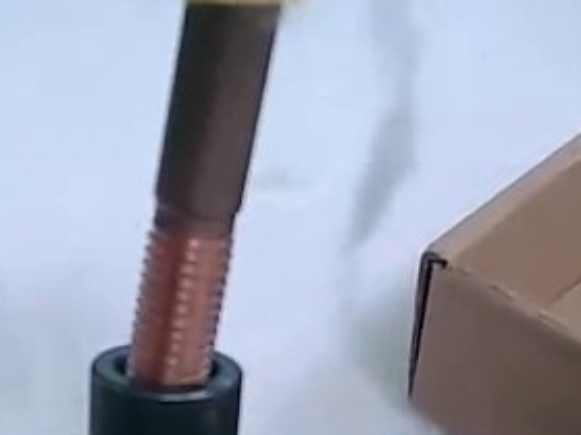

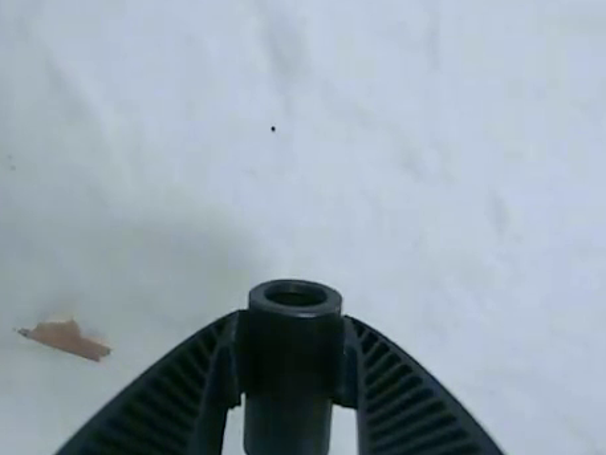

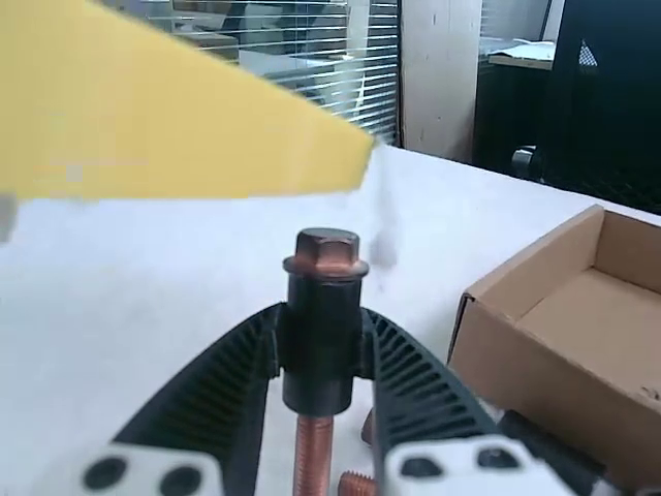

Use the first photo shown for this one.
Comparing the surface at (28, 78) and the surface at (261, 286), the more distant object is the surface at (28, 78).
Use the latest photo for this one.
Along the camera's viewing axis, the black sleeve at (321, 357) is 4.7 inches out.
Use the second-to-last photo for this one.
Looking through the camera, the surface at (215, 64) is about 6.2 inches away.
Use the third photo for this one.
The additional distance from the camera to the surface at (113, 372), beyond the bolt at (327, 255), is 4.2 inches.
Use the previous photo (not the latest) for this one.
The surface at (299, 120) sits 6.3 inches from the camera.
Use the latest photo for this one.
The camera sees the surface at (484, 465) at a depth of 2.9 inches.
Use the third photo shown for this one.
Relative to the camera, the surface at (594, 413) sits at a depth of 6.6 inches.
